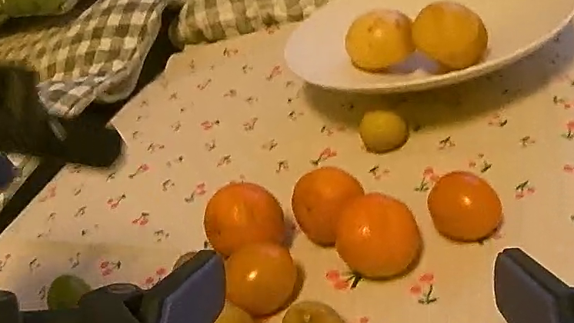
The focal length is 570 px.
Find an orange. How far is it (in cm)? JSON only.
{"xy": [323, 192], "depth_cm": 27.8}
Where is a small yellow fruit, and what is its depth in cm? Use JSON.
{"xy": [378, 43], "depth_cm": 38.2}
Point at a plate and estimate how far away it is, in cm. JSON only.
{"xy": [524, 1], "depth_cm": 41.0}
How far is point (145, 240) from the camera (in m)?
0.331
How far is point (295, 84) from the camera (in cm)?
46.0
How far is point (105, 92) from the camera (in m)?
0.502
